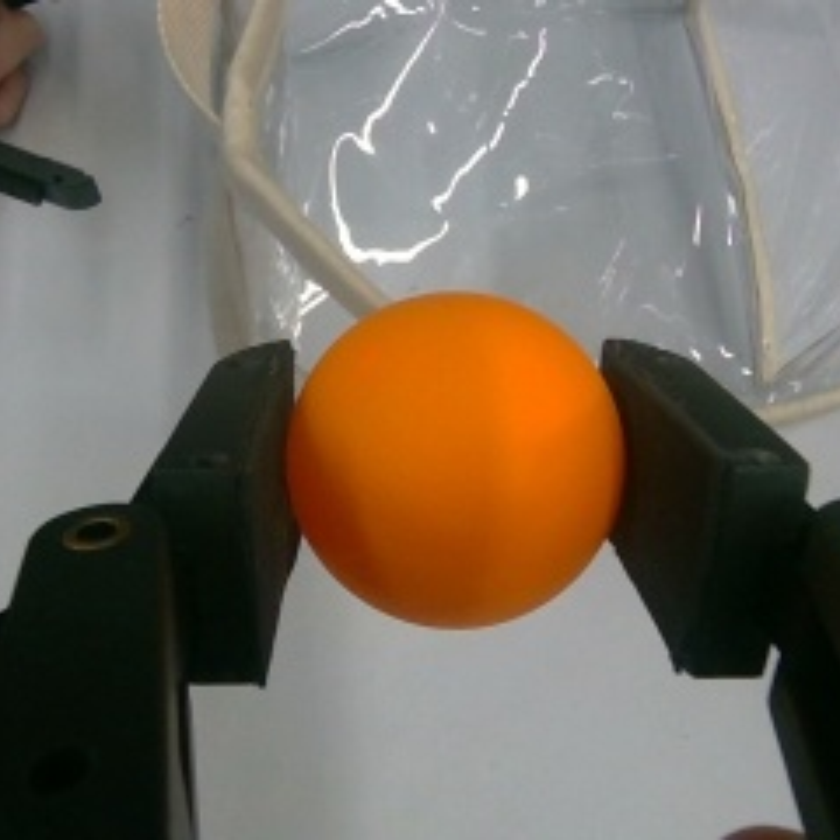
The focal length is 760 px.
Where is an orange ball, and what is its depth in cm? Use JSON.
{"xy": [453, 435], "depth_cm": 8.8}
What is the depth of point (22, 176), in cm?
27.7
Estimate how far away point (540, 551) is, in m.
0.09
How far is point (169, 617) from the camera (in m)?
0.06
